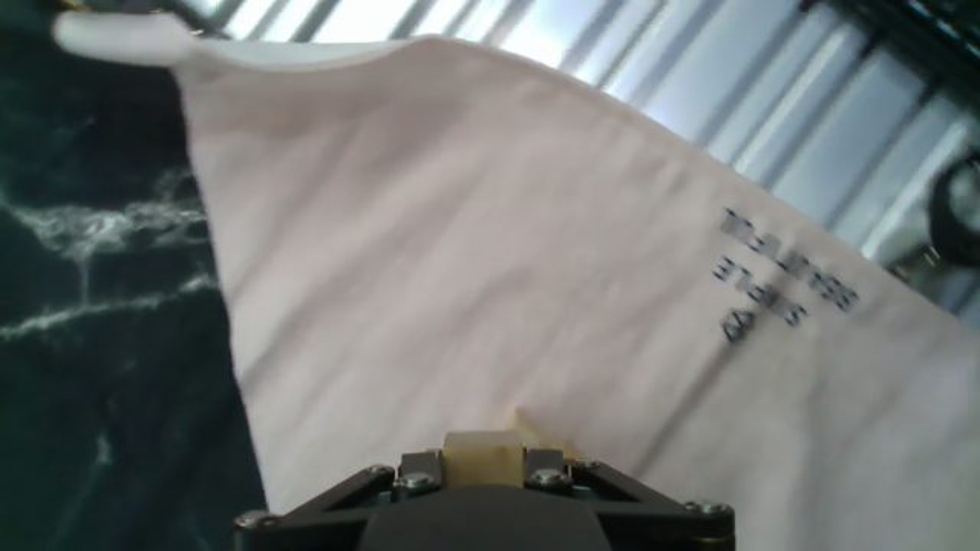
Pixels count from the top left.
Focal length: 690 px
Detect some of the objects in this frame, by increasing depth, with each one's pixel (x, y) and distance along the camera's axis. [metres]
black plastic part: [954, 242], 0.316 m
white cloth: [417, 242], 0.356 m

